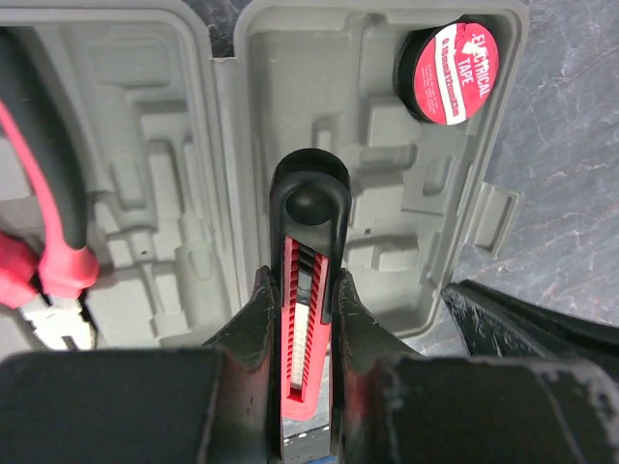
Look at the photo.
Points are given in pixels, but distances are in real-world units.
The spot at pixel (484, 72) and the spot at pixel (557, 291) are 244 millimeters apart.
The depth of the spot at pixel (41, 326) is 177 millimeters.
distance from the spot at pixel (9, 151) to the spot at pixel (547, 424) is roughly 169 millimeters
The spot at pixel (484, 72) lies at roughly 164 millimeters from the camera.
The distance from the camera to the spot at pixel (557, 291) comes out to 326 millimeters.
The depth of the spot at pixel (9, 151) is 132 millimeters.
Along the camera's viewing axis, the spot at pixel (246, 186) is 167 millimeters out.
